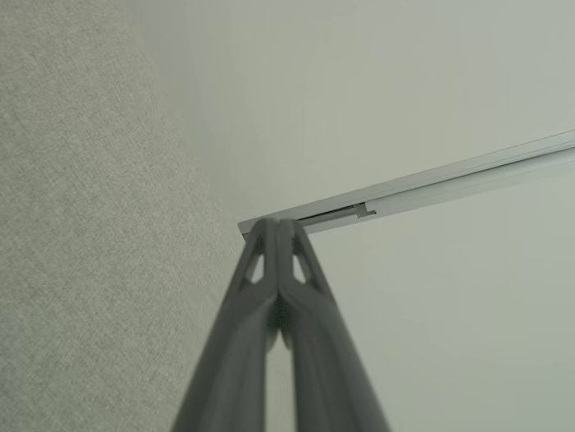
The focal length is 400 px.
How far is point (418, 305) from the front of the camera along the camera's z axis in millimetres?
815

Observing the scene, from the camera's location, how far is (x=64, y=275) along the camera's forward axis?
0.663ft

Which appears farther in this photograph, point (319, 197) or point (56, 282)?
point (319, 197)

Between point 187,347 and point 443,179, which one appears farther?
point 443,179

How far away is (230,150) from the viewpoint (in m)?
0.710

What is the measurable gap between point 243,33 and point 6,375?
578mm

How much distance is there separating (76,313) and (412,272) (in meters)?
0.679

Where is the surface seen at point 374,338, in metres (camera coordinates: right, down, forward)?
(0.186, 0.262, 0.866)

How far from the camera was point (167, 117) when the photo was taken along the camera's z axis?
364mm

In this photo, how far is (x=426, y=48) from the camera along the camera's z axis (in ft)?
1.979

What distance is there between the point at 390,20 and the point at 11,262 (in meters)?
0.589

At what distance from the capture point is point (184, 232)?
0.326m

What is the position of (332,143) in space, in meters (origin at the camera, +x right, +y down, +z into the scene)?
(0.078, -0.124, 0.686)

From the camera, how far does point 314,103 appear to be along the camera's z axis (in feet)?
2.161

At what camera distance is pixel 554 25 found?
57.1 centimetres

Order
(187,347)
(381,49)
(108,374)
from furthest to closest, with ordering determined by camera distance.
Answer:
(381,49), (187,347), (108,374)

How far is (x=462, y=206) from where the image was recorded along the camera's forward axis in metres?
0.712

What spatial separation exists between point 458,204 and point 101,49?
61.8 centimetres

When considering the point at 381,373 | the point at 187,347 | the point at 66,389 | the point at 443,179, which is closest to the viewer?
the point at 66,389

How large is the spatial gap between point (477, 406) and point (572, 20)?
0.799m

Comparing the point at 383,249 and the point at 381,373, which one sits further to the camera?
the point at 381,373

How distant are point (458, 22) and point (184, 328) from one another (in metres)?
0.574

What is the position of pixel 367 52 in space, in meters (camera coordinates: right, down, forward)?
(0.125, -0.254, 0.615)
